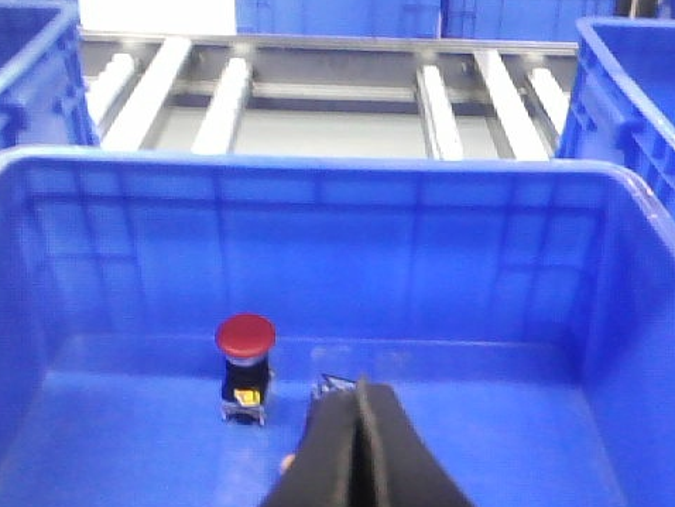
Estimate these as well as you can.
1. Who is nearer to the camera, the surface at (610,37) or the surface at (418,103)?
the surface at (610,37)
2. What's the distance to the surface at (325,181) from the camera position?
about 473 mm
3. The surface at (75,280) and the surface at (355,404): which one is nearer to the camera?
the surface at (355,404)
4. Can you tell me whether the surface at (319,391) or the surface at (526,81) is closer to the camera?
the surface at (319,391)
